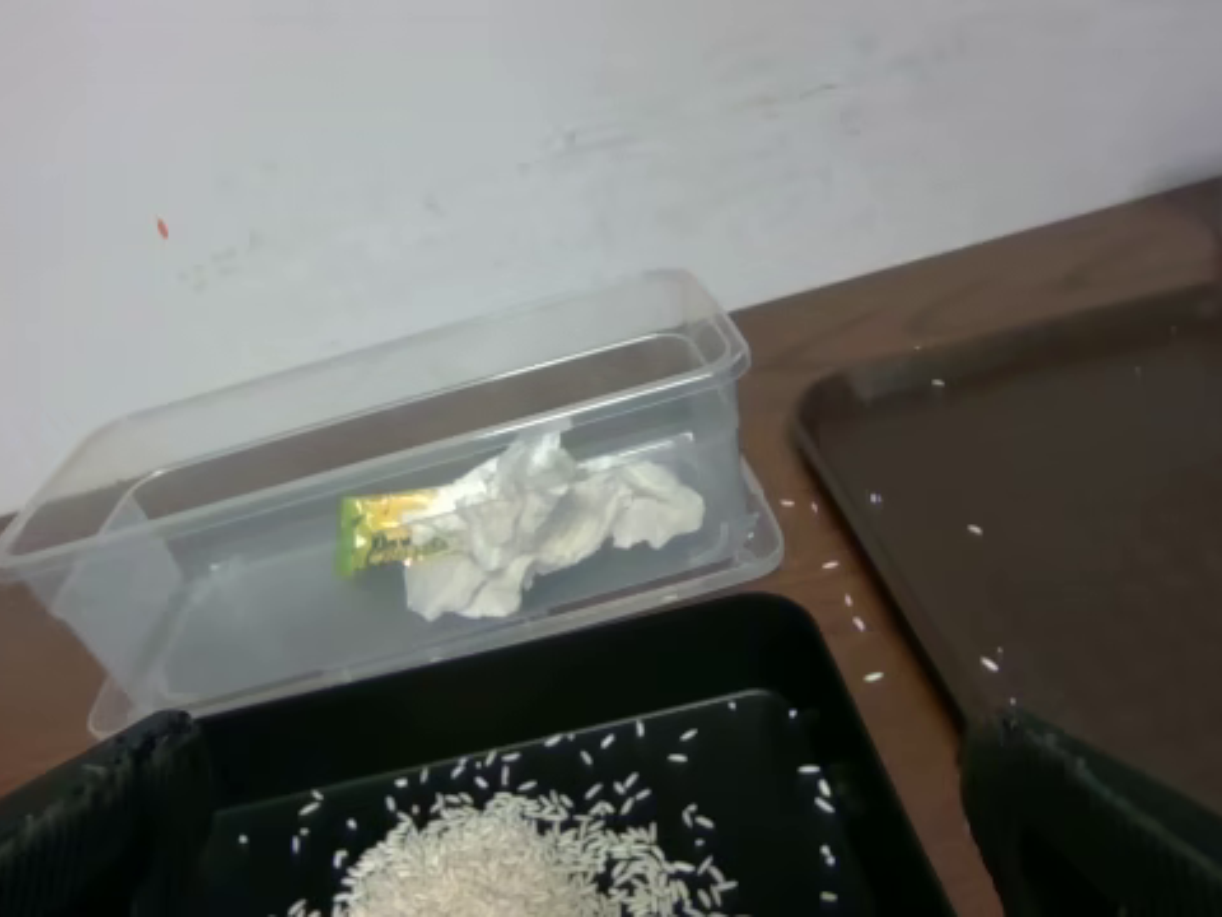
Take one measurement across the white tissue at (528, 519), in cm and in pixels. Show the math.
Physical span: about 12.1 cm
Edges: (406, 575), (655, 463)
Apparent span = sqrt((655 - 406)^2 + (575 - 463)^2) = 273 px
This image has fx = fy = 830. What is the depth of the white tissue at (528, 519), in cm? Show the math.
Depth = focal length * physical span / apparent span = 830 * 12.1 / 273 = 36.8 cm
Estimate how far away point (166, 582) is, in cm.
38.5
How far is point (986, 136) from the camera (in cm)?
58.9
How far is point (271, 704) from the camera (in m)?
0.306
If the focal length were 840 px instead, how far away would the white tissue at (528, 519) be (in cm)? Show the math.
Depth = focal length * physical span / apparent span = 840 * 12.1 / 273 = 37.2 cm
